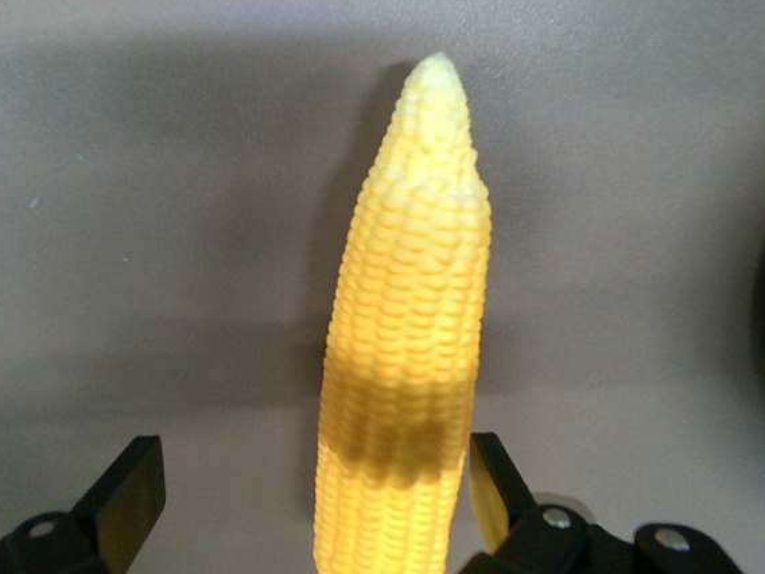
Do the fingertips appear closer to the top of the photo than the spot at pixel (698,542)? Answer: Yes.
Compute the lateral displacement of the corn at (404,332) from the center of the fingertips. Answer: About 2.4 centimetres to the right.
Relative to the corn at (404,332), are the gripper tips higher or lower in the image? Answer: In the image, the gripper tips appear lower than the corn at (404,332).
